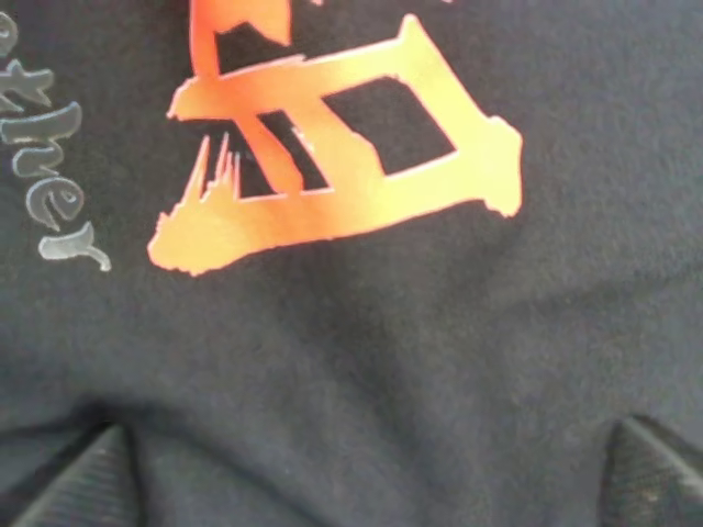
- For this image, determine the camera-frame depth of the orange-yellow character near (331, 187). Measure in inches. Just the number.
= 4.2
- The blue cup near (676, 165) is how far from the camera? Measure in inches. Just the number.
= blue cup not visible
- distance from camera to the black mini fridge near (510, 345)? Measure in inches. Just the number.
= not in frame
